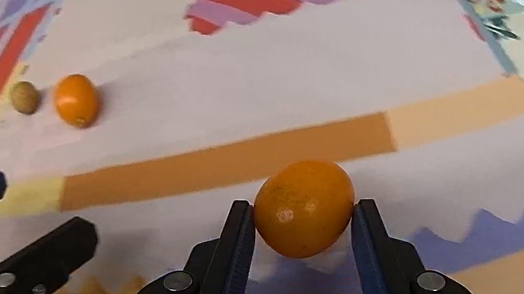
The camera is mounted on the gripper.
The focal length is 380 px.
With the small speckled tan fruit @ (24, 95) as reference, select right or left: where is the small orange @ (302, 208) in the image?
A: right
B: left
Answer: A
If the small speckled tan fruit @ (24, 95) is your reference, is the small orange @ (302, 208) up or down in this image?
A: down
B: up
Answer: A
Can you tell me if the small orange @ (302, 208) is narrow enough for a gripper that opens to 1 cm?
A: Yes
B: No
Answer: B
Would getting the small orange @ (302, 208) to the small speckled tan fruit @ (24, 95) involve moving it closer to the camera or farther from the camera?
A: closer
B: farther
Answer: B
